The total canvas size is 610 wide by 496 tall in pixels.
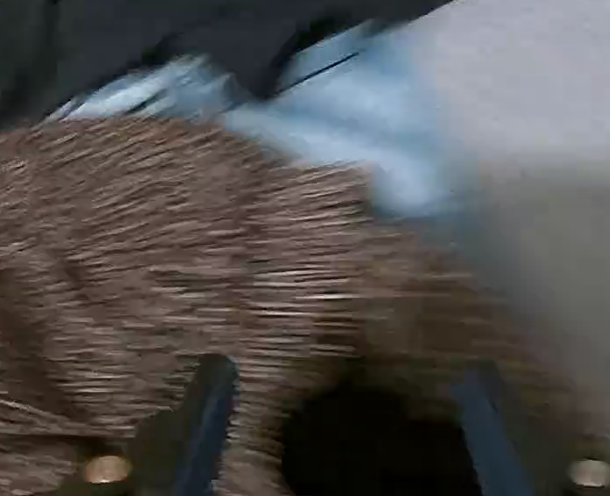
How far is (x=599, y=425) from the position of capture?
169 millimetres

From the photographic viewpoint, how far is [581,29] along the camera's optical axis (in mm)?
227

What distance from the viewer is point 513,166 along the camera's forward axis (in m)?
0.215

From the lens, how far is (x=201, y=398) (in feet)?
0.324

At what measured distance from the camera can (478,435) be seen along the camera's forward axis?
0.094m

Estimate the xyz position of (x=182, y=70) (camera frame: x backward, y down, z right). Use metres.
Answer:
(-0.282, -0.097, -0.069)

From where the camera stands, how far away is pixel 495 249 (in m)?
0.206

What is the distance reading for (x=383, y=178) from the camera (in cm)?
23.4

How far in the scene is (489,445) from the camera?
8.9 centimetres

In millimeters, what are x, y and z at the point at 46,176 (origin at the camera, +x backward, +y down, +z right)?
(-238, -33, -125)

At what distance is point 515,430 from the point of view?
0.280 feet
